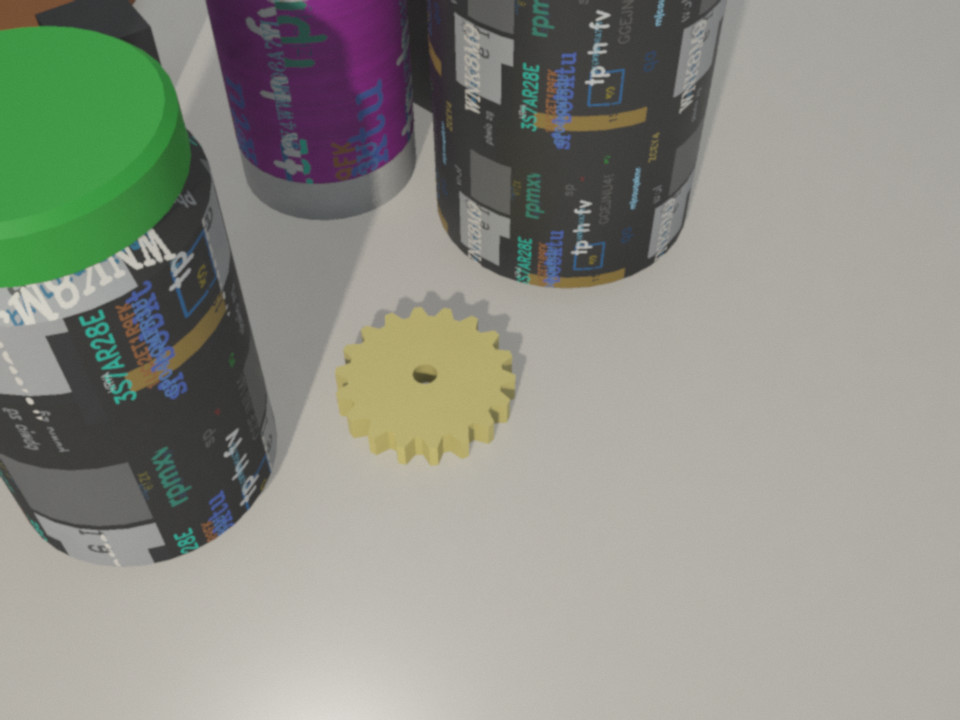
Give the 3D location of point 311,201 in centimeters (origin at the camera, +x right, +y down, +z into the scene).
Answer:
(-5.1, -4.8, 33.6)

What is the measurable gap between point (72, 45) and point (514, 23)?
96 mm

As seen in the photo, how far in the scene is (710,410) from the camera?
0.295m

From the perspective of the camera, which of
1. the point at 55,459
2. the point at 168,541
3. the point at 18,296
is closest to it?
the point at 18,296

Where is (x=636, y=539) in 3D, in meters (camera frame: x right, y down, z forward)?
(0.038, 0.044, 0.270)

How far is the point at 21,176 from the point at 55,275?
1.7 cm

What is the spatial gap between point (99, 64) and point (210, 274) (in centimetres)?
4.4

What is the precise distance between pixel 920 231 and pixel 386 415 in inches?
6.91

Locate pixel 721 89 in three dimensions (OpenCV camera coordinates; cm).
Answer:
(8.3, -9.3, 38.2)

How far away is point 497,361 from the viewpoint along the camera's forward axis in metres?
0.296

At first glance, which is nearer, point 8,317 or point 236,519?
point 8,317

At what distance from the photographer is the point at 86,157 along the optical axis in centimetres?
19.1

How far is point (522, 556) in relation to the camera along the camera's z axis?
268 millimetres

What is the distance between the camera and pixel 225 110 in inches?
14.81

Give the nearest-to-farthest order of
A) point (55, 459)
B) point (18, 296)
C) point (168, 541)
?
point (18, 296) < point (55, 459) < point (168, 541)

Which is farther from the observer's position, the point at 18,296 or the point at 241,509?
the point at 241,509

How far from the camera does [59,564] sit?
10.52 inches

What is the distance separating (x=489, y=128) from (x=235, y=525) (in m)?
0.118

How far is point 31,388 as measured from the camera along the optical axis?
0.678ft

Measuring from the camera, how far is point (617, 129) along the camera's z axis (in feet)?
0.893

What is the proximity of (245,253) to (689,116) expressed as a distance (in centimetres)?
13.7

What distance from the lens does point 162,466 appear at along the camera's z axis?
235 mm
